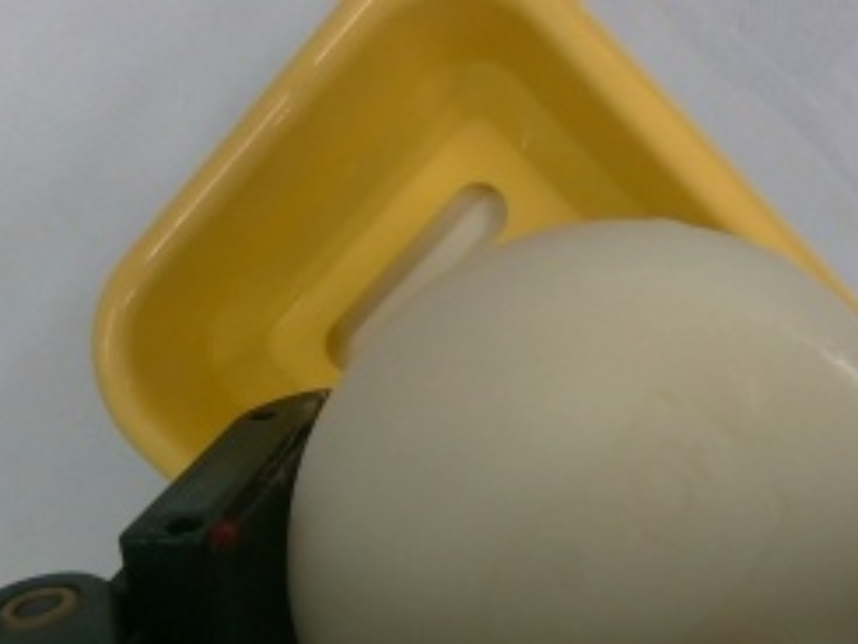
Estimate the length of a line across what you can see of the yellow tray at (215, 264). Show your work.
Physical size ≈ 8.5 cm
Edge pixels: (113, 277), (684, 121)
Apparent size = √((684 − 113)² + (277 − 121)²) = 592 px
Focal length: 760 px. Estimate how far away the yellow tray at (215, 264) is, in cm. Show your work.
Distance from the camera = focal length × physical size ÷ apparent size = 760 × 8.5 ÷ 592 = 10.9 cm
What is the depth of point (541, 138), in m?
0.124
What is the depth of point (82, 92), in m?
0.144
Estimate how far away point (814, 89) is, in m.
0.134
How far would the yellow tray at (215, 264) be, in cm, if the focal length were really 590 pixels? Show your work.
Distance from the camera = focal length × physical size ÷ apparent size = 590 × 8.5 ÷ 592 = 8.5 cm
